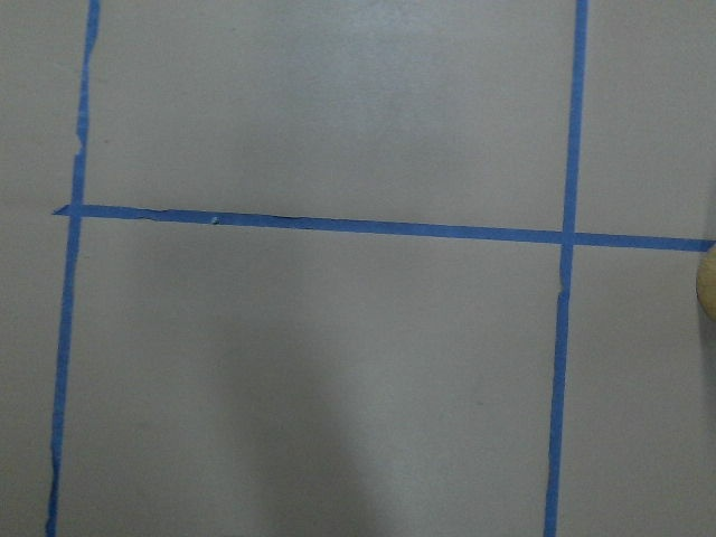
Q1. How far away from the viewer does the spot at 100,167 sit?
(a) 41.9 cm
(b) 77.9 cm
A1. a

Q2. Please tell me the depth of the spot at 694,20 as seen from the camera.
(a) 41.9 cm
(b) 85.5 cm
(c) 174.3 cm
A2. a

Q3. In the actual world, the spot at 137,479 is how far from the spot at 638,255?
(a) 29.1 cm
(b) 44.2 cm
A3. b

